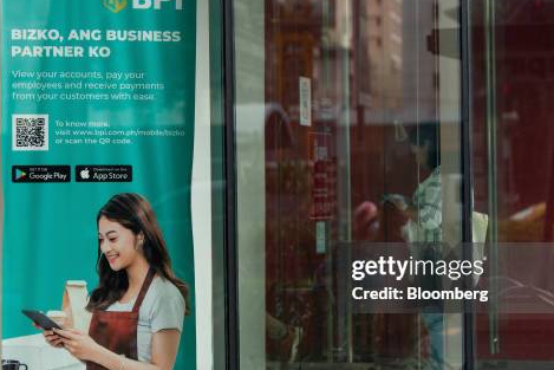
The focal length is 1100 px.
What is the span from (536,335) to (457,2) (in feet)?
8.64

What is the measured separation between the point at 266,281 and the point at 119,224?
1.22 metres

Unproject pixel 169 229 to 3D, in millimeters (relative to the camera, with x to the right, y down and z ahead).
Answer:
(-764, 319, 7783)

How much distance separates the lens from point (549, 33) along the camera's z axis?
351 inches

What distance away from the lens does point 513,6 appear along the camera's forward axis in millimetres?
8915

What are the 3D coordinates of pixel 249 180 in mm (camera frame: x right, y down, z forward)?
(-200, -35, 8071)

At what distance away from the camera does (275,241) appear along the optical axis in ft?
27.2

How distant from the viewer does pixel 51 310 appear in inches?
302

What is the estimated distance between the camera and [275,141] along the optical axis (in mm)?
8246

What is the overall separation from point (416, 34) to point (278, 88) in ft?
3.77

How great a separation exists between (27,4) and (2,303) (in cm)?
210

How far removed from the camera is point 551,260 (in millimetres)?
8236

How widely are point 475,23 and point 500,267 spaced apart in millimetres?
1954

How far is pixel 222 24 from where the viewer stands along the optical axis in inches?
309

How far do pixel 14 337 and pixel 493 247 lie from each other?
3.56 metres

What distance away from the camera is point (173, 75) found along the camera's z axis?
777 cm

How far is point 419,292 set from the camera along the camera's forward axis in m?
8.07

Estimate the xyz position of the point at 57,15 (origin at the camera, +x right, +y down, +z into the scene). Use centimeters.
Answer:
(-154, -119, 770)
